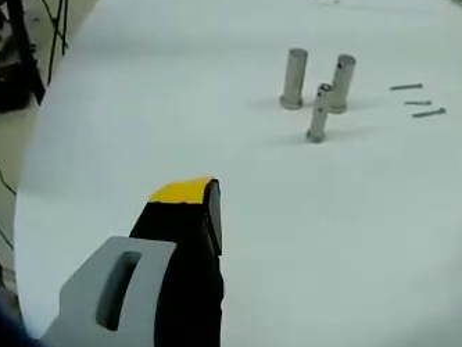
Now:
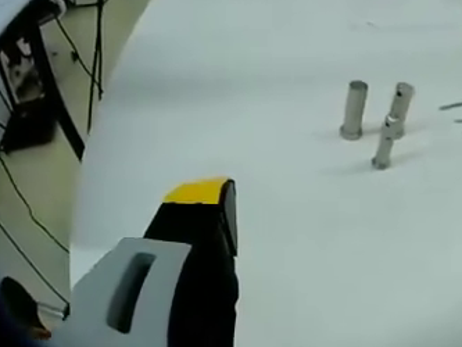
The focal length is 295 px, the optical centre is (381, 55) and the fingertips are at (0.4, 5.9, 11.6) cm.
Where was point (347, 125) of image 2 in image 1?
[287, 95]
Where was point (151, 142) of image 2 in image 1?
[101, 101]
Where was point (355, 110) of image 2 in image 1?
[295, 79]
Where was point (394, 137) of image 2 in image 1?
[328, 110]
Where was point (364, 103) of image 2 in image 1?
[303, 72]
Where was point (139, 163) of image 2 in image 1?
[87, 120]
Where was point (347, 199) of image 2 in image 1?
[275, 168]
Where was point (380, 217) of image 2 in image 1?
[306, 191]
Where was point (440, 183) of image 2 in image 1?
[376, 164]
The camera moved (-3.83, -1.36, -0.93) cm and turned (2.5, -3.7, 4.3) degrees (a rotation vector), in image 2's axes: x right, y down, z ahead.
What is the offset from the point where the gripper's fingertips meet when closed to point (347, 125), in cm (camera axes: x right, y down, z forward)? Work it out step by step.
In image 1: (287, 95)
Lens distortion: too large to triangulate
Depth ≈ 30.8 cm
Right of the camera ≈ -3.7 cm
Down from the camera ≈ 7.5 cm
Offset = (right, down, depth) − fingertips = (-3.7, 7.5, 30.8) − (0.4, 5.9, 11.6) = (-4.1, 1.6, 19.2) cm
Between the fingers? no
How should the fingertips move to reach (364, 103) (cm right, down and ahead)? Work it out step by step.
In image 1: (303, 72)
Lens distortion: small
With the camera's turn undone = (303, 72) rotated by (-2.5, 3.7, -4.3) degrees = (325, 90)
Shift in x = 325 − 364 = -39 px
Pixels from centre = 325 − 381 = -56 px
Depth = (focal length × move right − pixels from centre × move ahead) ÷ shift = (295 × (-3.83) − (-56) × (-0.93)) ÷ (-39) = (-1129.85 − 52.08) ÷ (-39) = -1181.93 ÷ (-39) = 30.3 cm
Right of the camera = (x − centre x) × depth ÷ focal length = (364 − 381) × 30.3 ÷ 295 = -1.7 cm
Down from the camera = (y − centre y) × depth ÷ focal length = (103 − 55) × 30.3 ÷ 295 = 4.9 cm
Offset = (right, down, depth) − fingertips = (-1.7, 4.9, 30.3) − (0.4, 5.9, 11.6) = (-2.1, -1.0, 18.7) cm
Between the fingers? no
